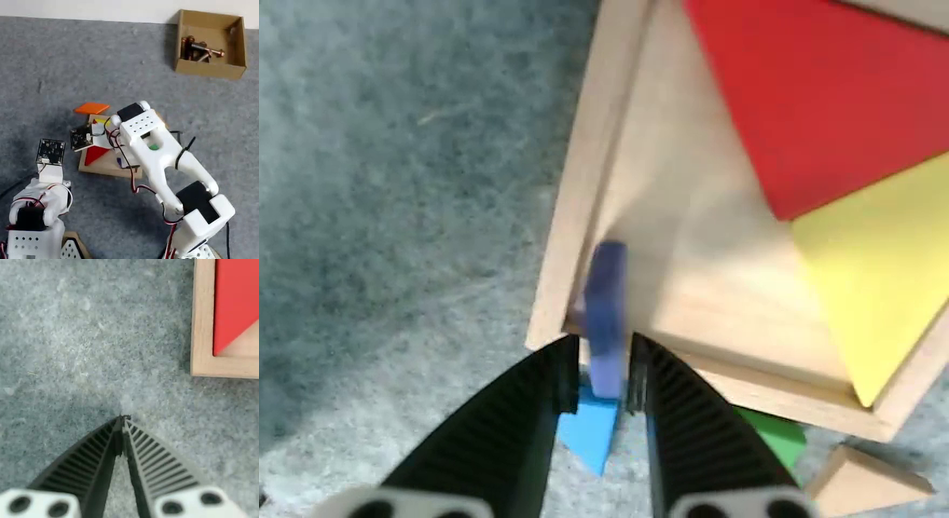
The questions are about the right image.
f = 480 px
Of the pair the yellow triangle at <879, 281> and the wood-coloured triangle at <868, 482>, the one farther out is the wood-coloured triangle.
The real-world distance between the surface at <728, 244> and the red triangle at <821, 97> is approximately 4.5 cm.
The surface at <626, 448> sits 18.1 cm from the camera.
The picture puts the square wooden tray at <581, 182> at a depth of 13.0 cm.
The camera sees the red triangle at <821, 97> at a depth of 11.4 cm.
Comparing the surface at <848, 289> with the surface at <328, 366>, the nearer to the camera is the surface at <848, 289>.
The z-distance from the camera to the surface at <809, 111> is 11.6 cm.
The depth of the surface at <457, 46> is 12.4 cm.
